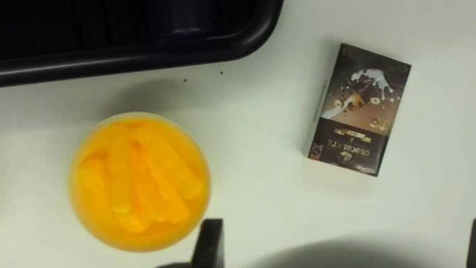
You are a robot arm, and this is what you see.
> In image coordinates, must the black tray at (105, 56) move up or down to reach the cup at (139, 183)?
Down
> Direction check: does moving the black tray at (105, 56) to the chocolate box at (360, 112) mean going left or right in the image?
Right
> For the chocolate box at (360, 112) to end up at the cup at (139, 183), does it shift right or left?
Left
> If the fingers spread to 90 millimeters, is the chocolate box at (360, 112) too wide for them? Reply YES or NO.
NO
